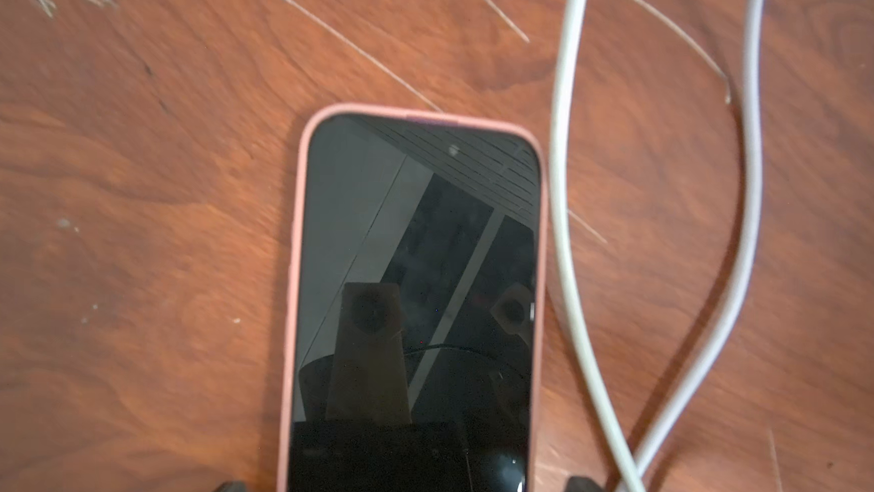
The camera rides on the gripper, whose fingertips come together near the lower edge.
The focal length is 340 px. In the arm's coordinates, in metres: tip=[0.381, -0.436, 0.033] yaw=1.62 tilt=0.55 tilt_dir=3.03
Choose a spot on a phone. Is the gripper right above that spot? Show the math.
Phone: pixel (414, 328)
Spot straight below the gripper: (406, 472)
Gap right in the picture ≈ 0.003 m
Gap up in the picture ≈ 0.042 m
Picture right, in the arm's axes = (cos(yaw), sin(yaw)) = (cos(1.62), sin(1.62)) = (-0.049, 0.999)
Picture up, in the arm's axes = (-sin(yaw), cos(yaw)) = (-0.999, -0.049)
Move = gap right × picture right + gap up × picture up = 0.003 × (-0.049, 0.999) + 0.042 × (-0.999, -0.049) = (-0.042, 0.001) m
Goal = tip + move = (0.381, -0.436) + (-0.042, 0.001) = (0.339, -0.435) m
Distance to move = √((-0.042)² + 0.001²) = 0.042 m
Lined up (within 0.02 m)? 0.042 ≥ 0.02, so no
